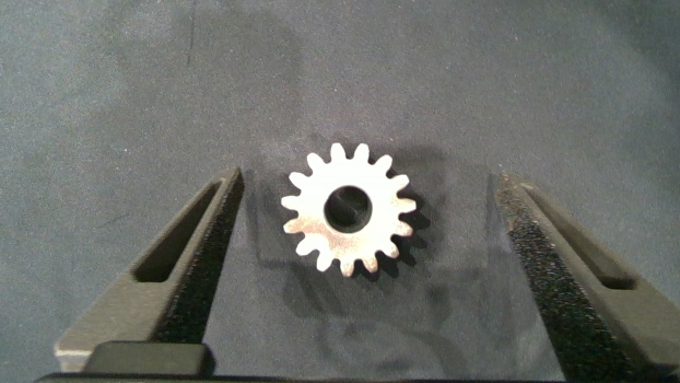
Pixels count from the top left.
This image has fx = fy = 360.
Seen from the camera, the loose gear near x=348, y=209 lies at a depth of 13.7cm.
In this image, pixel x=479, y=194 is behind pixel x=560, y=275 by roughly 5.2cm.
Pixel x=436, y=221 sits 13.9cm from the camera.
From where the picture was taken, pixel x=555, y=148 is about 13.9cm away.
Taking depth into account, the loose gear near x=348, y=209 and pixel x=576, y=13 are 11.8cm apart.
The depth of pixel x=482, y=206 is 13.9cm.
The scene depth at pixel x=447, y=163 is 13.8cm.
As the crow flies, pixel x=447, y=163 to pixel x=479, y=194 is 1.7cm.
